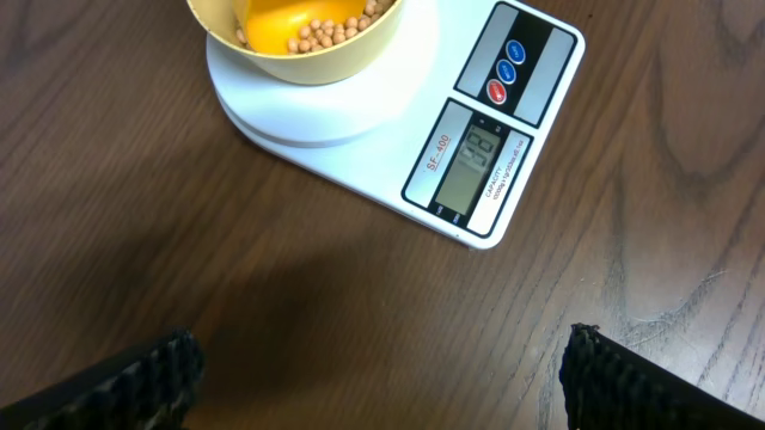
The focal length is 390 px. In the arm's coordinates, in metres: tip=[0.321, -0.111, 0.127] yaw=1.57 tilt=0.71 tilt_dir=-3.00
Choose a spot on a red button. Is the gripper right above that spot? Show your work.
Red button: at (495, 88)
Where the gripper would land: (410, 330)
Offset right in the picture: about 0.053 m
Offset up in the picture: about 0.140 m
Picture right, in the arm's axes = (cos(yaw), sin(yaw)) = (cos(1.57), sin(1.57)) = (0.001, 1.000)
Picture up, in the arm's axes = (-sin(yaw), cos(yaw)) = (-1.000, 0.001)
Move = offset right * picture right + offset up * picture up = 0.053 * (0.001, 1.000) + 0.140 * (-1.000, 0.001) = (-0.140, 0.053) m
Target = tip + move = (0.321, -0.111) + (-0.140, 0.053) = (0.181, -0.058) m
Distance to move = sqrt((-0.140)^2 + 0.053^2) = 0.150 m
Lined up (within 0.02 m)? 0.150 >= 0.02, so no
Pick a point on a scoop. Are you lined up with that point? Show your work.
Scoop: at (271, 19)
Where the gripper would land: (410, 330)
Offset right in the picture: about -0.072 m
Offset up in the picture: about 0.166 m
Picture right, in the arm's axes = (cos(yaw), sin(yaw)) = (cos(1.57), sin(1.57)) = (0.001, 1.000)
Picture up, in the arm's axes = (-sin(yaw), cos(yaw)) = (-1.000, 0.001)
Move = offset right * picture right + offset up * picture up = -0.072 * (0.001, 1.000) + 0.166 * (-1.000, 0.001) = (-0.166, -0.072) m
Target = tip + move = (0.321, -0.111) + (-0.166, -0.072) = (0.155, -0.183) m
Distance to move = sqrt((-0.166)^2 + (-0.072)^2) = 0.181 m
Lined up (within 0.02 m)? 0.181 >= 0.02, so no
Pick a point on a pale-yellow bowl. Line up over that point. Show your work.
Pale-yellow bowl: at (319, 67)
Where the gripper would land: (410, 330)
Offset right in the picture: about -0.041 m
Offset up in the picture: about 0.128 m
Picture right, in the arm's axes = (cos(yaw), sin(yaw)) = (cos(1.57), sin(1.57)) = (0.001, 1.000)
Picture up, in the arm's axes = (-sin(yaw), cos(yaw)) = (-1.000, 0.001)
Move = offset right * picture right + offset up * picture up = -0.041 * (0.001, 1.000) + 0.128 * (-1.000, 0.001) = (-0.128, -0.041) m
Target = tip + move = (0.321, -0.111) + (-0.128, -0.041) = (0.193, -0.152) m
Distance to move = sqrt((-0.128)^2 + (-0.041)^2) = 0.134 m
Already lined up (within 0.02 m)? 0.134 >= 0.02, so no
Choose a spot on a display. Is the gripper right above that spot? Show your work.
Display: at (476, 153)
Where the gripper would land: (410, 330)
Offset right in the picture: about 0.040 m
Offset up in the picture: about 0.099 m
Picture right, in the arm's axes = (cos(yaw), sin(yaw)) = (cos(1.57), sin(1.57)) = (0.001, 1.000)
Picture up, in the arm's axes = (-sin(yaw), cos(yaw)) = (-1.000, 0.001)
Move = offset right * picture right + offset up * picture up = 0.040 * (0.001, 1.000) + 0.099 * (-1.000, 0.001) = (-0.099, 0.040) m
Target = tip + move = (0.321, -0.111) + (-0.099, 0.040) = (0.222, -0.071) m
Distance to move = sqrt((-0.099)^2 + 0.040^2) = 0.107 m
Lined up (within 0.02 m)? 0.107 >= 0.02, so no
